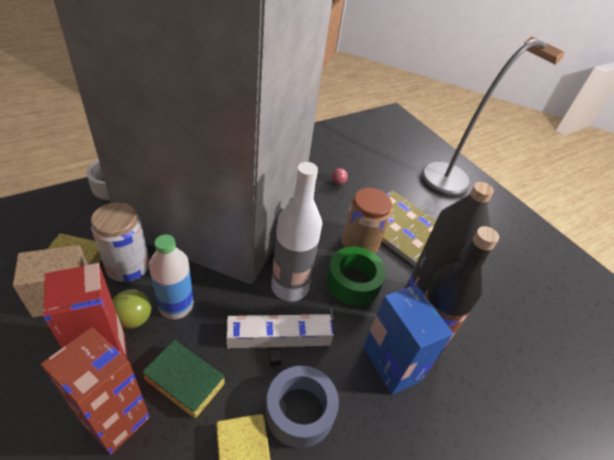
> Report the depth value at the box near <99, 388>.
52.3 cm.
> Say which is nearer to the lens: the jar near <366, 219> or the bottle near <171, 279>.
The bottle.
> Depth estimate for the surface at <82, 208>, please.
96.3 cm.
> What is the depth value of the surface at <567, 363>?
83.2 cm.
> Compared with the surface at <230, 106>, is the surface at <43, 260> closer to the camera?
No.
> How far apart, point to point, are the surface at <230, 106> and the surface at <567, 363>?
77.1 cm.
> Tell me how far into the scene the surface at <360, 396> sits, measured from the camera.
74.1 cm.
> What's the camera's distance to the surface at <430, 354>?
67.6 cm.
